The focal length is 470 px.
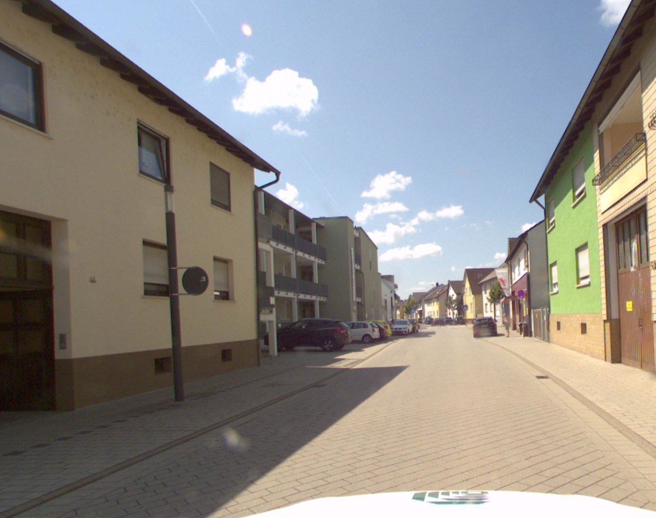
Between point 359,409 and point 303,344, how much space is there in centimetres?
1591

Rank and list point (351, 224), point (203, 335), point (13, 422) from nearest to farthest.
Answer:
point (13, 422) < point (203, 335) < point (351, 224)

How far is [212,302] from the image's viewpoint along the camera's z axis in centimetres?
1501

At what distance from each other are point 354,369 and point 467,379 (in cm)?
549

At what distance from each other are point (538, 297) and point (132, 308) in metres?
22.7

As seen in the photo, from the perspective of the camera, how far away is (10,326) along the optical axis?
10780 millimetres

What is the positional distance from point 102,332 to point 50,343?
34.4 inches

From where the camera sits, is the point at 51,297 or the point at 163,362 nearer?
the point at 51,297

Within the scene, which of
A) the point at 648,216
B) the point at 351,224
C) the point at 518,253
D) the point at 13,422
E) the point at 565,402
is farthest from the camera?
the point at 351,224

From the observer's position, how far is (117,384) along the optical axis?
441 inches

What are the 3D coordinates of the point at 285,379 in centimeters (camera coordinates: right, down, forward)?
(-110, 342, 1370)

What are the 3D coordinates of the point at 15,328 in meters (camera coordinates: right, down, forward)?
(-5.78, 1.42, 10.67)

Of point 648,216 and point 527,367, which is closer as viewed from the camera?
point 648,216

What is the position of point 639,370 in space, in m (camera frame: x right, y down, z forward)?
(7.51, 2.60, 9.70)

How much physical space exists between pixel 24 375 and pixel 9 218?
2.96 m

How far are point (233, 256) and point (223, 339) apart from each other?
108 inches

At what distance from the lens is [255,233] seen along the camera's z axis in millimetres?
18111

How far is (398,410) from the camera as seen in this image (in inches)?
300

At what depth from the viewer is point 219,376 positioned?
1501cm

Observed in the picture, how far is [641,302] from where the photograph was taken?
1002cm

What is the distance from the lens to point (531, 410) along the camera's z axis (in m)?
6.76

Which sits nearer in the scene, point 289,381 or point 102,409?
point 102,409

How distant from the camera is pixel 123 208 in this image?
12.1 meters
